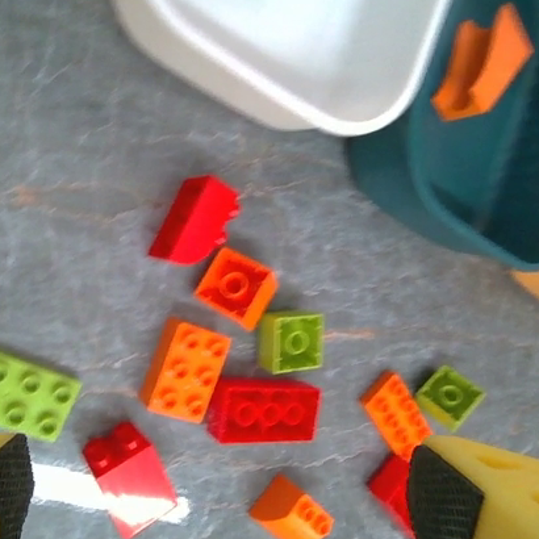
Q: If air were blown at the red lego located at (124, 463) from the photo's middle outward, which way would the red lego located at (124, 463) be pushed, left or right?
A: Left.
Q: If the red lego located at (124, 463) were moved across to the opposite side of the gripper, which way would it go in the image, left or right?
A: Right.
